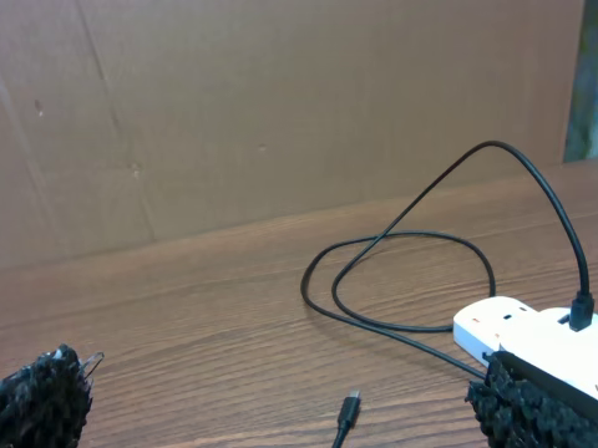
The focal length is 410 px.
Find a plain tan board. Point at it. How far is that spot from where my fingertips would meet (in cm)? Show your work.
Where the fingertips would meet: at (289, 370), depth ≈ 9.5 cm
Plain tan board: at (300, 105), depth ≈ 58.1 cm
Forward = object depth − fingertip depth = 58.1 − 9.5 = 48.6 cm
Right of the fingertips ≈ 1.5 cm
Down from the fingertips ≈ -20.4 cm
Distance = √(forward² + right² + down²) = √(48.6² + 1.5² + (-20.4)²) = 52.7 cm
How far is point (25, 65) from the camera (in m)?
0.534
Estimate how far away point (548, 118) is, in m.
0.619
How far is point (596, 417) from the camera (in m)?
0.063
